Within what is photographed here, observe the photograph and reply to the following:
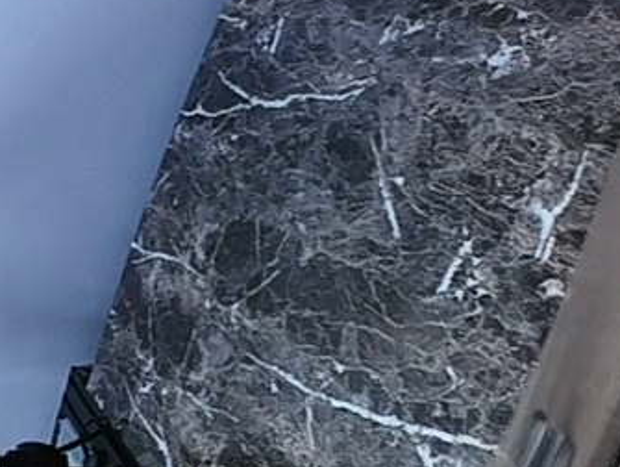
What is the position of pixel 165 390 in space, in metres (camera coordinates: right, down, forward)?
(-0.143, 0.153, 0.602)

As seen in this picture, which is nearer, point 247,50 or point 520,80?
point 520,80

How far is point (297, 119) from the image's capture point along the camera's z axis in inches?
21.48

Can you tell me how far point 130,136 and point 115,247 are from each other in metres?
0.14

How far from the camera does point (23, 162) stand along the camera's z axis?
2.128 ft

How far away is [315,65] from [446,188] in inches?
7.68

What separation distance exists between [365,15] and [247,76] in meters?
0.15

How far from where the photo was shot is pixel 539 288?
34.8cm

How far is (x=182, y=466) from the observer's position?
557mm

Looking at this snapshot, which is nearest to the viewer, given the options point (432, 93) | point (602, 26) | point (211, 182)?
point (602, 26)

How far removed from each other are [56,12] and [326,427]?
0.51 m

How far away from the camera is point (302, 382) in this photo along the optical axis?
469 millimetres

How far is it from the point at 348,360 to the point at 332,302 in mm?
47

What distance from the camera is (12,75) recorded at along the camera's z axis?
24.16 inches

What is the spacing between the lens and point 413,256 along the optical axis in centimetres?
42.1

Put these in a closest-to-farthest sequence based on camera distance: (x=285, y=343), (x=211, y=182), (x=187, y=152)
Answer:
(x=285, y=343), (x=211, y=182), (x=187, y=152)

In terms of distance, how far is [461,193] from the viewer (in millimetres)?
403

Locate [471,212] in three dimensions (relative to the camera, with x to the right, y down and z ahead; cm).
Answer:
(10.2, -1.4, 39.6)

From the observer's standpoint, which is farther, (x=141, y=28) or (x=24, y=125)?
(x=141, y=28)

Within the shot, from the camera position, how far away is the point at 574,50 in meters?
0.36

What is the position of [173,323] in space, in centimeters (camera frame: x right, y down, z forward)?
(-13.6, 8.8, 61.6)

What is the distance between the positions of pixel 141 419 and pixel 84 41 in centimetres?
41.1

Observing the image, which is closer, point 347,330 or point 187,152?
point 347,330
